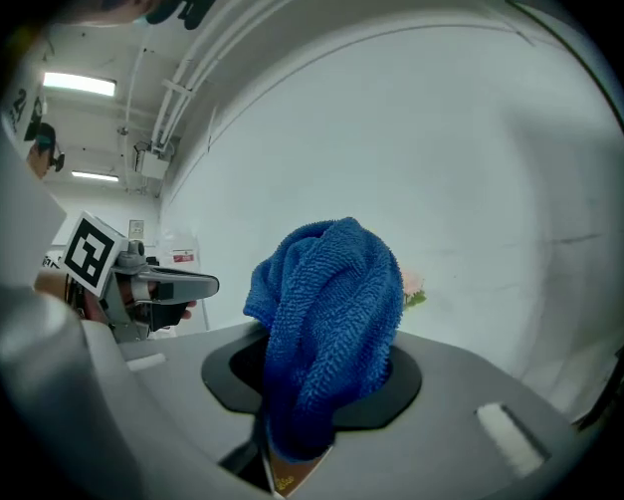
How far is the surface at column 406, row 210 from where the picture was taken?

35.7cm

I want to know how far the surface at column 287, row 343 is from the camera.

6.5cm

Is the surface at column 194, row 183 at less than 61cm from the camera? Write 1 for yes and 0 for no.

0

From where the camera stands, is the surface at column 184, row 223 or the surface at column 232, row 172 closer?

the surface at column 232, row 172

